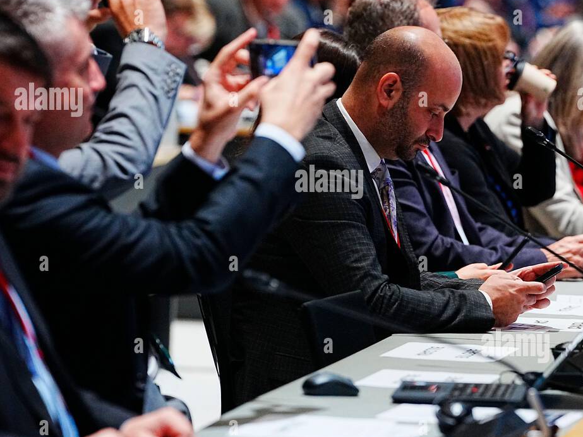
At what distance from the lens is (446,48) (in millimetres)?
2568

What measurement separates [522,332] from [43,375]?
116cm

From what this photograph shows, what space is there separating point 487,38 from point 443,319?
1.22m

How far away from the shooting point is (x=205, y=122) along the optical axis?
174 centimetres

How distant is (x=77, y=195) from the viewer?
1.65m

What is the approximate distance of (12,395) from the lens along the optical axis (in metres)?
1.52

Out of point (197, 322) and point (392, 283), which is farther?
point (197, 322)

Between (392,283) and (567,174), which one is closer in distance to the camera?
(392,283)

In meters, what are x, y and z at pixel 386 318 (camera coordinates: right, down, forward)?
(0.19, 0.20, 2.37)

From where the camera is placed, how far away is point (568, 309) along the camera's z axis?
2.67 metres

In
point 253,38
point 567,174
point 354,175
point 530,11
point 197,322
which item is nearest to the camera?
point 253,38

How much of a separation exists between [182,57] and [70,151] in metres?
4.05

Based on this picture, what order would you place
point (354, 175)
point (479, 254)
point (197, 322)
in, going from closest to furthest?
point (354, 175), point (479, 254), point (197, 322)

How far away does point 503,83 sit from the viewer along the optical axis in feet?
10.9

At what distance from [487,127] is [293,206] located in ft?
6.18

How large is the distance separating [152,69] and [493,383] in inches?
35.1

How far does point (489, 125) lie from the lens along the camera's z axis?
378 cm

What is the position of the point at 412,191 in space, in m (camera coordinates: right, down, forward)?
(0.31, -0.07, 2.96)

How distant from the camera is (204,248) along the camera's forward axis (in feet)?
5.43

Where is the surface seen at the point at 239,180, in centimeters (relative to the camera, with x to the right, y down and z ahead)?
(-8, -6, 169)

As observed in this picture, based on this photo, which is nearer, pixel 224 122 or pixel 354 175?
pixel 224 122

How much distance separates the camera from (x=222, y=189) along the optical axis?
5.56 ft

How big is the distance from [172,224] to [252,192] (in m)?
0.13
